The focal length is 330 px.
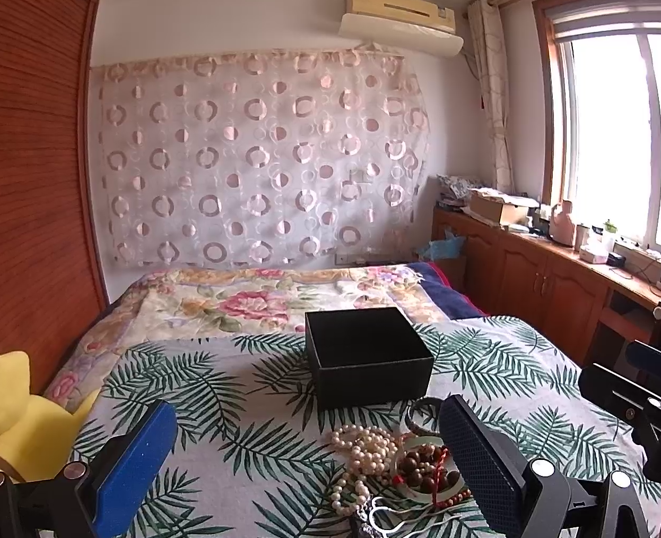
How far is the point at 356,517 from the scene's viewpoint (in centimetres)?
19.0

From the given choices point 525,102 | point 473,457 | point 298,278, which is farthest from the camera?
point 525,102

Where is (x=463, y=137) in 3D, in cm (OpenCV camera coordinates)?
(103.0, -103.8, 224.0)

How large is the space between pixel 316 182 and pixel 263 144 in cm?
43.9

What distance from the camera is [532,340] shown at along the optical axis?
1.534 feet

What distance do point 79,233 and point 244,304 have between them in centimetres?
73.0

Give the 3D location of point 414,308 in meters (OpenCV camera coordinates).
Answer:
(0.327, 0.148, 1.239)

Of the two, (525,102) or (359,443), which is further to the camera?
(525,102)

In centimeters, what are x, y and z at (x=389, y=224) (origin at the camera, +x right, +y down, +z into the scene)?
(41.9, -31.9, 230.4)

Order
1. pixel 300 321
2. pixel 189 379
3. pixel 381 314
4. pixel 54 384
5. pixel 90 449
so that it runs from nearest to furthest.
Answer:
pixel 90 449, pixel 189 379, pixel 381 314, pixel 54 384, pixel 300 321

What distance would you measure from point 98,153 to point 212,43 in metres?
1.056

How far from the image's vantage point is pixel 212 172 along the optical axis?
196.7 cm

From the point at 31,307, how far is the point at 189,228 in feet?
4.727

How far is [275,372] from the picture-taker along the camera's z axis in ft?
1.277

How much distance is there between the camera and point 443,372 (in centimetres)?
39.5

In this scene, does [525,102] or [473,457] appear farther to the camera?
[525,102]

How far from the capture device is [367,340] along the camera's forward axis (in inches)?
17.25

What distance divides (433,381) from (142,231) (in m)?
2.155

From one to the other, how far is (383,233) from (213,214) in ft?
3.872

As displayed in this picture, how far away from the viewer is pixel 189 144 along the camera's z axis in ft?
6.136

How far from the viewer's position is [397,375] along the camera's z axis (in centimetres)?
32.8

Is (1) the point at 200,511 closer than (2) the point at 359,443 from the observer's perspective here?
Yes

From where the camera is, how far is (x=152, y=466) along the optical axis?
0.077 meters
